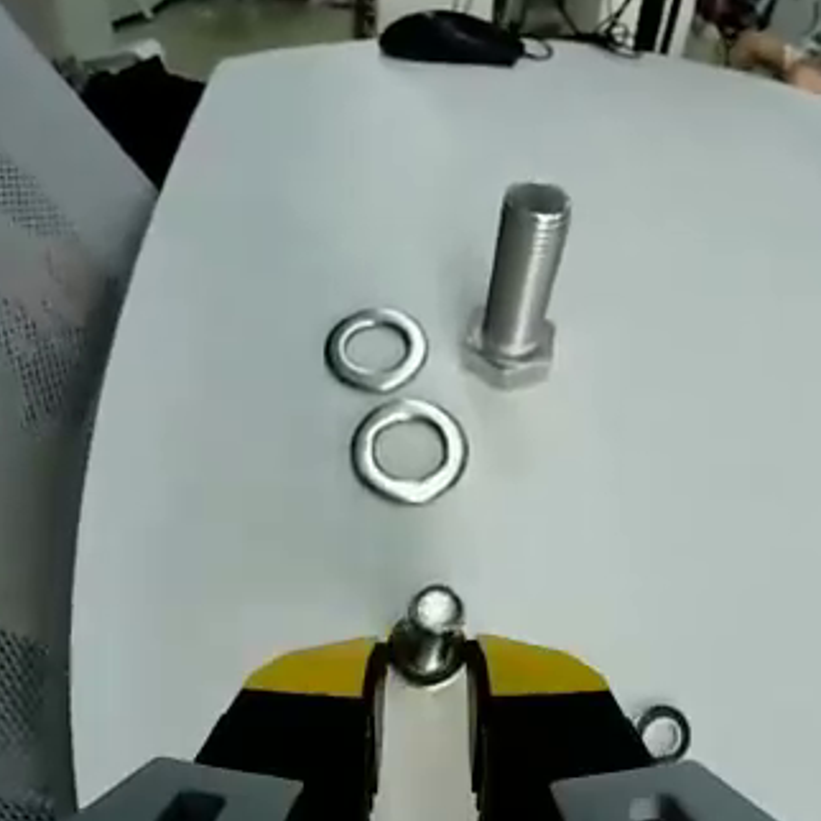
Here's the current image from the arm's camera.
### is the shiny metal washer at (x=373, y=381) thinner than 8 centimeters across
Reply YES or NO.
YES.

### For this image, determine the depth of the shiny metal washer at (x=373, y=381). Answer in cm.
18.0 centimeters.

